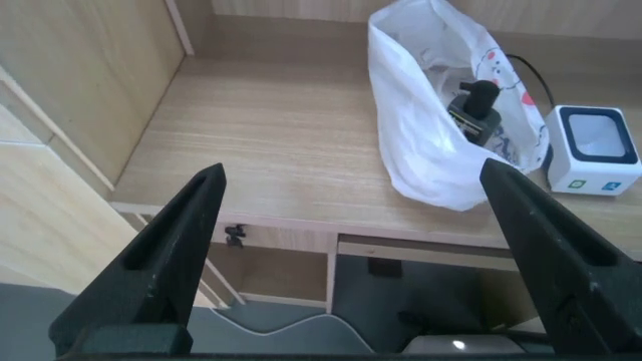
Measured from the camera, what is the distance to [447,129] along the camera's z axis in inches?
14.51

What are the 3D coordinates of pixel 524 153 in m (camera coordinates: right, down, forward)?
(0.267, -0.043, 0.428)

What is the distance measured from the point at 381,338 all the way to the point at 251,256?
468mm

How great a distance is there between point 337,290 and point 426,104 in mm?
825

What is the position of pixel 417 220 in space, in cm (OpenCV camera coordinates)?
(13.2, 4.4, 44.0)

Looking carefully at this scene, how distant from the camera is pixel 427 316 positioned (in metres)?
1.046

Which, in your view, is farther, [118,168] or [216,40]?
[216,40]

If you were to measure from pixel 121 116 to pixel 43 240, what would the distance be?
1.109 feet

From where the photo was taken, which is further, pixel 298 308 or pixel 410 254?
pixel 298 308

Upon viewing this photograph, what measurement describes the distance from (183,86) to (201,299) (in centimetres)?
58.0

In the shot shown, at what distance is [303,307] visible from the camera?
1.067 metres

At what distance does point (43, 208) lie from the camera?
0.500m

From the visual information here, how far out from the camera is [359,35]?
66.8 centimetres

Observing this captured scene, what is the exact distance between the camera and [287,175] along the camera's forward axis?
0.477 meters

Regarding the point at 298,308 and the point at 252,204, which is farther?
the point at 298,308

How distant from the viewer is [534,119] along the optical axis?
0.415 m

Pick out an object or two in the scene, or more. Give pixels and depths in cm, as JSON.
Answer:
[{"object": "pump bottle", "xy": [476, 108], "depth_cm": 40.2}, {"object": "scanner", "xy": [597, 148], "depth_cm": 43.4}, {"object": "bag", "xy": [431, 130], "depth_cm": 38.4}]

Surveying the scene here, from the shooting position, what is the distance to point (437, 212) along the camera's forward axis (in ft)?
1.464
